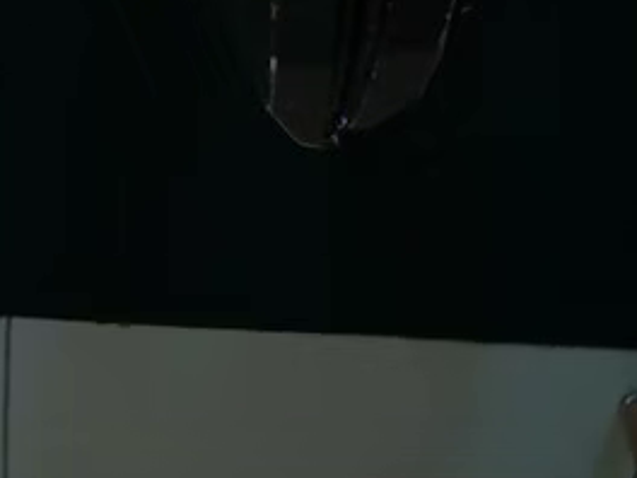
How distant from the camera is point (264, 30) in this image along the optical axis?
80mm

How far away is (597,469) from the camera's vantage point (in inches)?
34.48

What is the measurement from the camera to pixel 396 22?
7.9cm

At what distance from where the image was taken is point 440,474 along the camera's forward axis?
33.54 inches

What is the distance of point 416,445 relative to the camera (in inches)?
32.90

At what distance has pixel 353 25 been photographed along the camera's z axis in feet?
0.261
